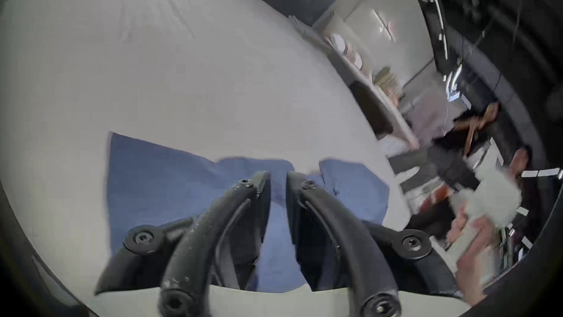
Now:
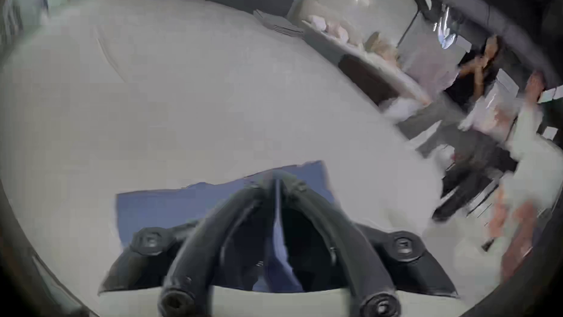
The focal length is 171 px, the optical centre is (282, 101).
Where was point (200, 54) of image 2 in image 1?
[254, 43]
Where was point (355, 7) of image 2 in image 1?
[377, 38]
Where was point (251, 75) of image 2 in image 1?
[293, 75]
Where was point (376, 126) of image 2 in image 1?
[376, 148]
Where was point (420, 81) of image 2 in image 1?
[413, 126]
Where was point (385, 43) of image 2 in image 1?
[394, 81]
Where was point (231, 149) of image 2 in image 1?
[285, 130]
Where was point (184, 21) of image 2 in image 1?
[235, 5]
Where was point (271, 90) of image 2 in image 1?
[308, 93]
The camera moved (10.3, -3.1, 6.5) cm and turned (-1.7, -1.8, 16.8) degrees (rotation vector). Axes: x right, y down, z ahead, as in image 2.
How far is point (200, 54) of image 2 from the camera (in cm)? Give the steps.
Match in image 1: (254, 43)
Lens distortion: too large to triangulate
Depth ≈ 41.3 cm
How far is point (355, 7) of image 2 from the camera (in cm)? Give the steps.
Match in image 1: (377, 38)
Lens distortion: too large to triangulate
Depth ≈ 316.6 cm
